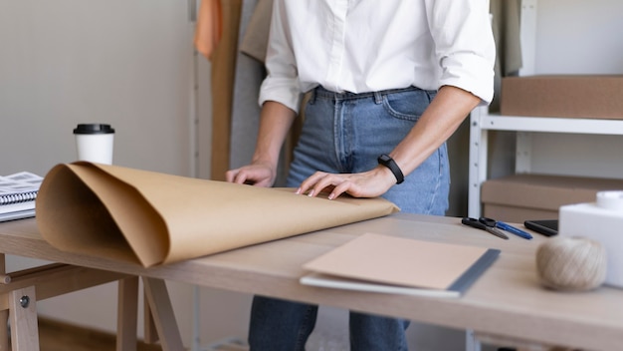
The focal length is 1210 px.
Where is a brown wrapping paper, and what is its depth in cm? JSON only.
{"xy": [176, 212], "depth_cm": 212.3}
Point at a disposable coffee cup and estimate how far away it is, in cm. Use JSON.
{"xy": [95, 143], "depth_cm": 266.3}
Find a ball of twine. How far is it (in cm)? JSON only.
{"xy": [571, 263], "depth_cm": 192.9}
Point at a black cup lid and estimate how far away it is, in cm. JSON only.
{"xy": [94, 129], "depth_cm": 266.0}
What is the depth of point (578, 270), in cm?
192.7
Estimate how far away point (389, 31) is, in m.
3.041
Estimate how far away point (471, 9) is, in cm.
289.3
